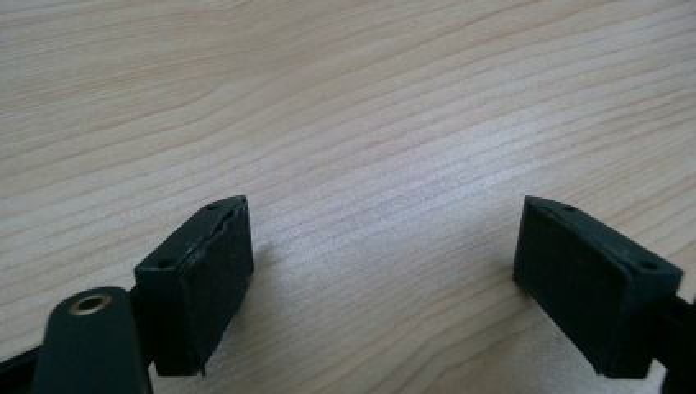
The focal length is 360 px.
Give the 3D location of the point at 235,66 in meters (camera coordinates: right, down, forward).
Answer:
(-0.046, -0.053, 0.145)

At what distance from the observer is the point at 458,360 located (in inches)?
3.65

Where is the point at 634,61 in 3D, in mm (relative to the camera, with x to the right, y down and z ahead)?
(118, -56, 145)

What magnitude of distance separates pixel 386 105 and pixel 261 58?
5.7 cm

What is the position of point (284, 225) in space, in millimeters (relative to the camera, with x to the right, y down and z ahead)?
(-20, 9, 112)

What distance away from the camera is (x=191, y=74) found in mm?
143

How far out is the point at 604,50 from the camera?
149 millimetres

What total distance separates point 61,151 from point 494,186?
0.151m

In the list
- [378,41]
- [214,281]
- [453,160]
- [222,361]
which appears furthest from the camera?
[378,41]

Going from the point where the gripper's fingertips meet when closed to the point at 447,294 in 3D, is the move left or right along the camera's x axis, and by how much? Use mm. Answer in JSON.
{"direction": "right", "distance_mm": 19}

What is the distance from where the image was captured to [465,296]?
0.101m

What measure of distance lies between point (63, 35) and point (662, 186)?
9.51 inches

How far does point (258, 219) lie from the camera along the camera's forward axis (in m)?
0.113

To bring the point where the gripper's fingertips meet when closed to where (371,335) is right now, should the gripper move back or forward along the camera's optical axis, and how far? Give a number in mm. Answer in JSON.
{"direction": "back", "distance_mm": 18}

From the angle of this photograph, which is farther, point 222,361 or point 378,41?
point 378,41

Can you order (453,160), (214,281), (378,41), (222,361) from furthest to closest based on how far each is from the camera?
(378,41) → (453,160) → (222,361) → (214,281)

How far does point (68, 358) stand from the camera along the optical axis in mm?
49

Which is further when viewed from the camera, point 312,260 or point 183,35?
point 183,35

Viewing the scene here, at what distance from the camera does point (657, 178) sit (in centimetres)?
11.9

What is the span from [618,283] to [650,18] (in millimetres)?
164

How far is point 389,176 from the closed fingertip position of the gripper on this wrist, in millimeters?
16

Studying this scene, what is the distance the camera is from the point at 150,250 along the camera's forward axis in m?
0.108

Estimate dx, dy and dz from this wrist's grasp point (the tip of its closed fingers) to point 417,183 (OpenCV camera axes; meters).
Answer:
(0.014, -0.012, 0.005)

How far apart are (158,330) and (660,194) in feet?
0.486

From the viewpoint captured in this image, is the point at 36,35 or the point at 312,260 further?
the point at 36,35

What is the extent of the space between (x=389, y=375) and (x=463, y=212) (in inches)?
2.09

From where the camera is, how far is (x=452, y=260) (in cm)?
10.6
